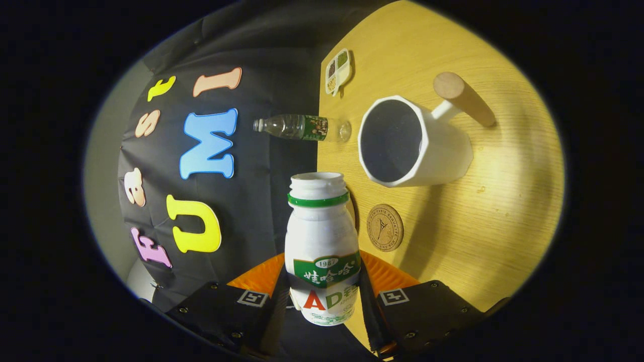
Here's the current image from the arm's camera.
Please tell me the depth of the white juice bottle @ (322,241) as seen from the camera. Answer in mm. 95 mm.
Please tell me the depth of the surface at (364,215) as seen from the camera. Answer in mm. 342 mm.
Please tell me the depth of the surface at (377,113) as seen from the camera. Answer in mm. 136 mm.
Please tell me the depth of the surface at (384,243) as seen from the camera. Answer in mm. 273 mm.
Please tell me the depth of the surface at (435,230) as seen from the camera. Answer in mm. 179 mm.
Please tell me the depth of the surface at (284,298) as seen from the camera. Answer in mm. 86 mm.
